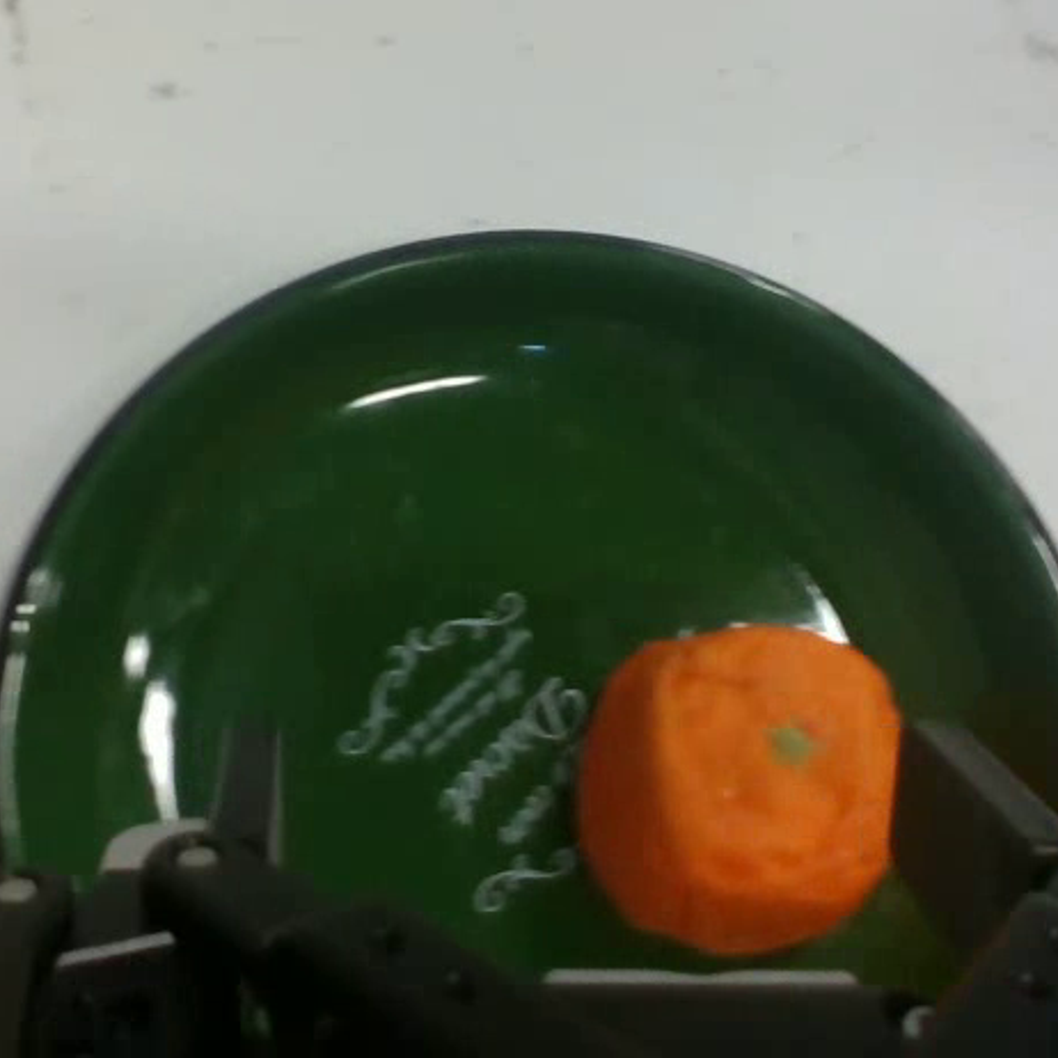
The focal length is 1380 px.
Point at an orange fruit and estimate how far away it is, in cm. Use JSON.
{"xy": [740, 788], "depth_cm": 25.0}
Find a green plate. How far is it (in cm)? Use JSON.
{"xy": [534, 466], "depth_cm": 32.5}
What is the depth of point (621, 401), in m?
0.326
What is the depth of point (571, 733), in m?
0.301
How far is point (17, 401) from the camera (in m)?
0.343
